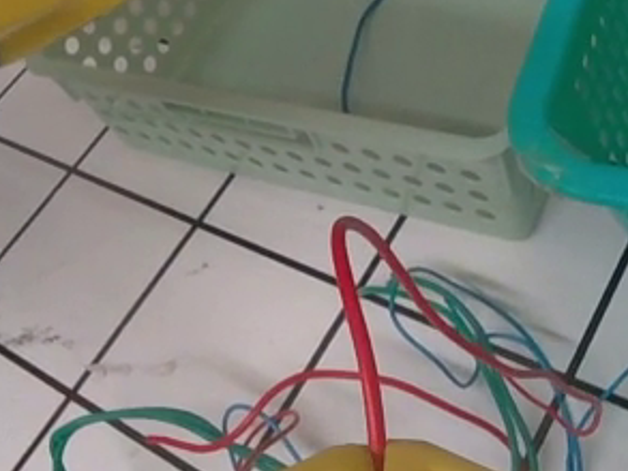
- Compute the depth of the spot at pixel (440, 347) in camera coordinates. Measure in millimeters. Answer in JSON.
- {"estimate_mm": 349}
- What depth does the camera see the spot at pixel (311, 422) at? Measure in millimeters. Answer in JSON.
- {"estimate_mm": 351}
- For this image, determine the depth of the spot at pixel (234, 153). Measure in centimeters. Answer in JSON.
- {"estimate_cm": 41.0}
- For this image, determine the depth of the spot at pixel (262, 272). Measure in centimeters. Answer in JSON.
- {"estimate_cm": 40.0}
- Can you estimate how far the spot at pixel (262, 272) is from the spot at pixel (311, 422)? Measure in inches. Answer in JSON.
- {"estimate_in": 3.2}
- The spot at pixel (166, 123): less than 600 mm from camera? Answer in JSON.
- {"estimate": true}
